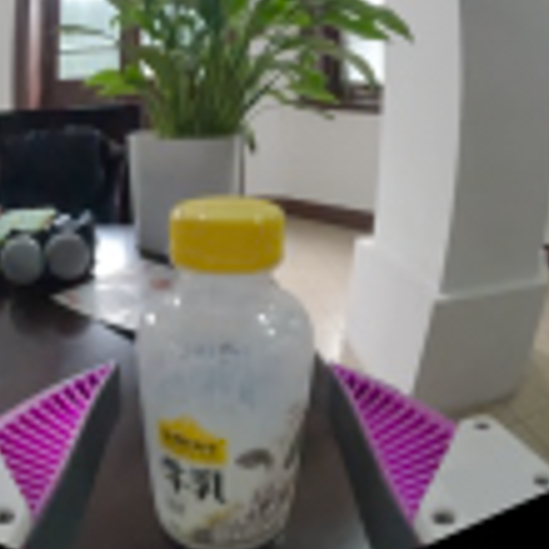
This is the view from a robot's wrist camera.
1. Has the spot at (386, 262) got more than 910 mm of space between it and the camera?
yes
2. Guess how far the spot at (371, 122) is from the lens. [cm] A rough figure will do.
The camera is 292 cm from the spot at (371, 122).
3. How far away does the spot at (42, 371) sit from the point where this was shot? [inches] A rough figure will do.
Roughly 12 in from the viewpoint.
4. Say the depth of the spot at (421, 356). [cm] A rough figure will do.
Maybe 118 cm.
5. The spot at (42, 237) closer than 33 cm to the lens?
no
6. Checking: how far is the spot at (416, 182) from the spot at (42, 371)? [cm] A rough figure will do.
The distance is about 112 cm.
